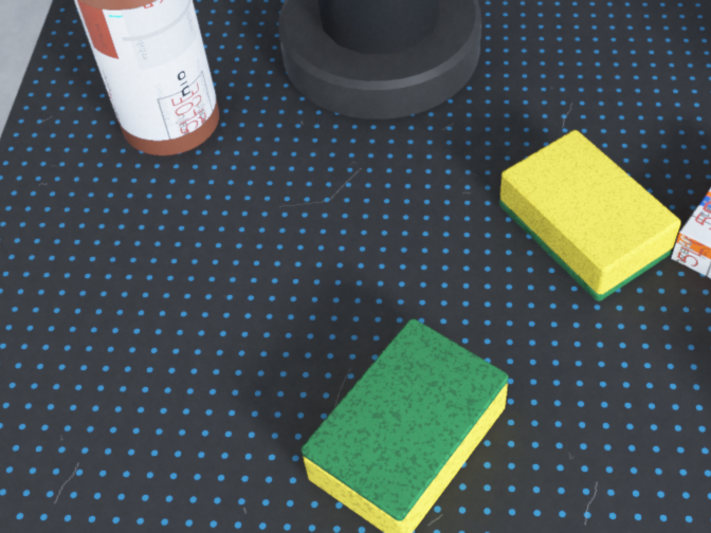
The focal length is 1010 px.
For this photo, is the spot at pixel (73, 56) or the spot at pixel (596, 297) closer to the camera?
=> the spot at pixel (596, 297)
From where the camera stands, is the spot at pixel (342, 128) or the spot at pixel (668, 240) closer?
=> the spot at pixel (668, 240)
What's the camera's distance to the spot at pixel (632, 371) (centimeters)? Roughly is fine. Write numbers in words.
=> fifty-six centimetres
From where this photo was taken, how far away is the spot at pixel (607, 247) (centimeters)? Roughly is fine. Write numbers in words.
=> fifty-seven centimetres
